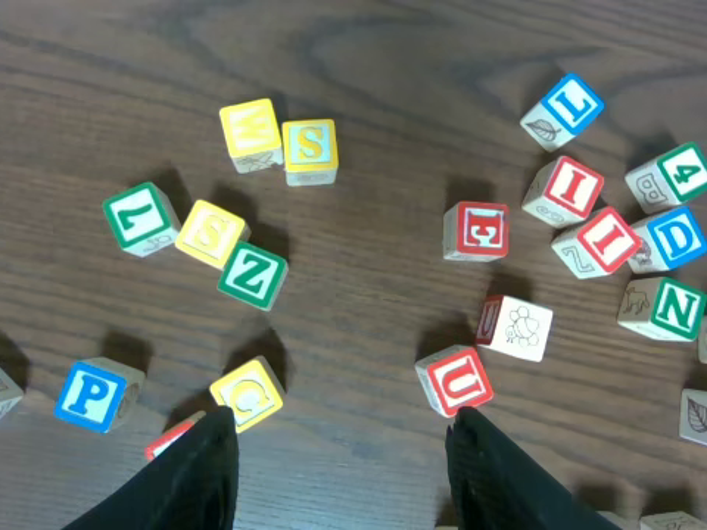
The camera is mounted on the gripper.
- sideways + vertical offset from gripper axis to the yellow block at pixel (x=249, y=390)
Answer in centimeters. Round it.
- To line the gripper up with the yellow block at pixel (x=249, y=390) in its own frame, it should move 5 cm to the left and 10 cm down.
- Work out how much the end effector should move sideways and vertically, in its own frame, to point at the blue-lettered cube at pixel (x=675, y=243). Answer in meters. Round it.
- Move the gripper 0.20 m to the right and 0.04 m down.
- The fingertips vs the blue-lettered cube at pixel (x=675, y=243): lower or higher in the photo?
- In the photo, the fingertips appear lower than the blue-lettered cube at pixel (x=675, y=243).
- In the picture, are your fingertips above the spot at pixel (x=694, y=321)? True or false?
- False.
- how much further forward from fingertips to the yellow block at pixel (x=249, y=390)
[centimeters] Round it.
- 13 cm in the pointing direction.
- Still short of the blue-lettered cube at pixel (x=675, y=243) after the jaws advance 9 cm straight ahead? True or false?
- True.
